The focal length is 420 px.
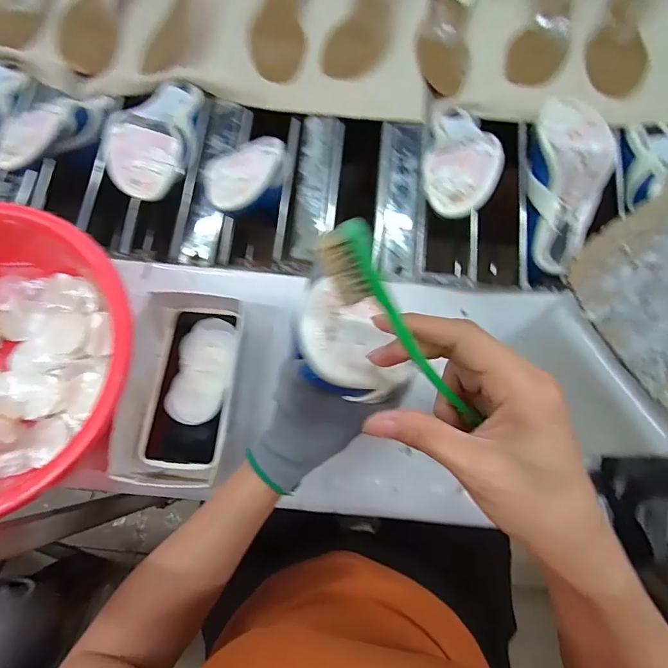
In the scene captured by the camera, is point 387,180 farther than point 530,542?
Yes

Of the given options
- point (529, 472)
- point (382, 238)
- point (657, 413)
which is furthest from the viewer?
point (382, 238)

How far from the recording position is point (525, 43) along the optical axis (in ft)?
2.082

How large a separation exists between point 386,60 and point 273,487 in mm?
611

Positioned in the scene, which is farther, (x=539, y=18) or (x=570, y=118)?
(x=539, y=18)

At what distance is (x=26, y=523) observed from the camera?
43.0cm

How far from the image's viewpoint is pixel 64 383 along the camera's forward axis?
43.6 cm

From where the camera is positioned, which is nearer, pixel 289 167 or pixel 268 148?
pixel 268 148

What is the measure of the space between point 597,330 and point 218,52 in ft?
2.100

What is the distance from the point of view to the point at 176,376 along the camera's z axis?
17.07 inches

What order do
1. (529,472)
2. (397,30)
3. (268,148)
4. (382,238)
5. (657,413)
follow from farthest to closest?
(397,30), (382,238), (268,148), (657,413), (529,472)

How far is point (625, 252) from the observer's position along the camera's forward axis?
1.032 ft

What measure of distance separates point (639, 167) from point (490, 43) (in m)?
0.293

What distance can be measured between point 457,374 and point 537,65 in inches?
24.40

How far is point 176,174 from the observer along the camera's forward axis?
0.508m

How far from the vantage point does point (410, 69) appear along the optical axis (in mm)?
612

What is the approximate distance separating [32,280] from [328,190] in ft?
1.214

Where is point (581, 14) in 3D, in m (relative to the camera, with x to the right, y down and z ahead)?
(0.373, -0.481, 0.629)

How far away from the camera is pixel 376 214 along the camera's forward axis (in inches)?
22.30

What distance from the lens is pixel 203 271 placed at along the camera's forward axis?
50.0cm

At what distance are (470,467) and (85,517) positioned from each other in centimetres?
51.2

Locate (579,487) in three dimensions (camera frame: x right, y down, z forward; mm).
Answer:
(109, 68, 185)

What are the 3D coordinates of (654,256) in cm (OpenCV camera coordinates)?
(24.2, -5.8, 31.5)
